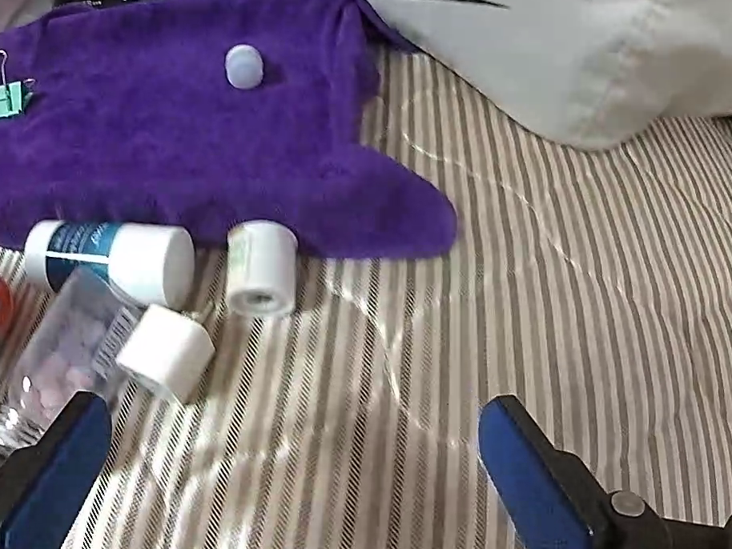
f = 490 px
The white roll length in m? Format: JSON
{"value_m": 0.039}
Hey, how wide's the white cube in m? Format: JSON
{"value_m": 0.033}
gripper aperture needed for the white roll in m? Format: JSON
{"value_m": 0.028}
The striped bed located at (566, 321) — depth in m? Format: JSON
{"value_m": 0.194}
